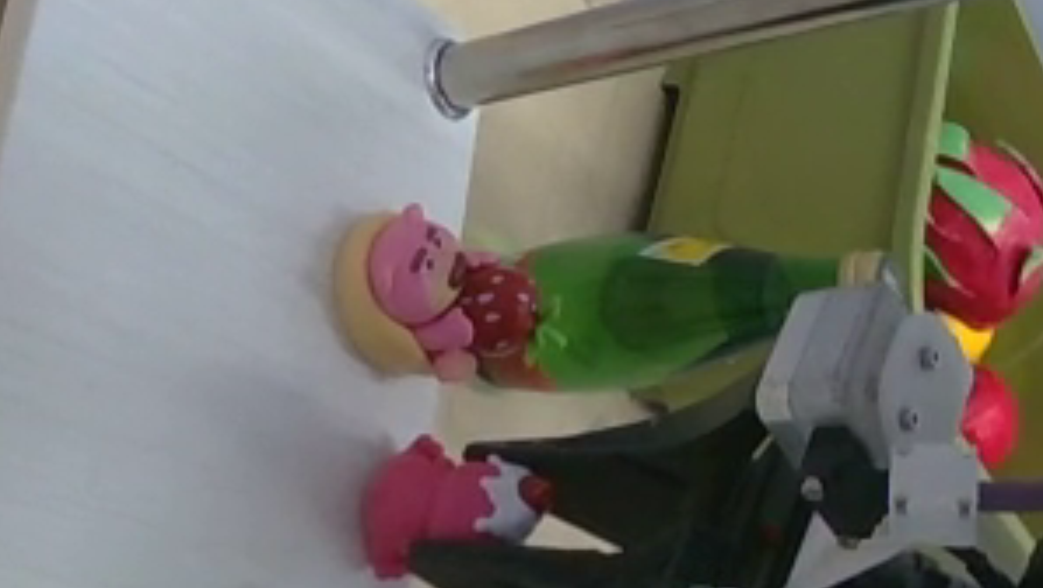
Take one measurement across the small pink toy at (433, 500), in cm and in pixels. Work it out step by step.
Real size ≈ 6.1 cm
Edge pixels: (360, 522), (528, 472)
Size in pixels = √((528 − 360)² + (522 − 472)²) = 175 px
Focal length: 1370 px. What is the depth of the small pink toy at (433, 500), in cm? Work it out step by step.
Depth = focal length × real size / size in pixels = 1370 × 6.1 / 175 = 47.8 cm
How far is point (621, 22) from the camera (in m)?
0.466
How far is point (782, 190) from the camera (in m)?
0.662
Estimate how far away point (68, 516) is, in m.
0.382
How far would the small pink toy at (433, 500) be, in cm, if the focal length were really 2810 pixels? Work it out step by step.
Depth = focal length × real size / size in pixels = 2810 × 6.1 / 175 = 97.9 cm
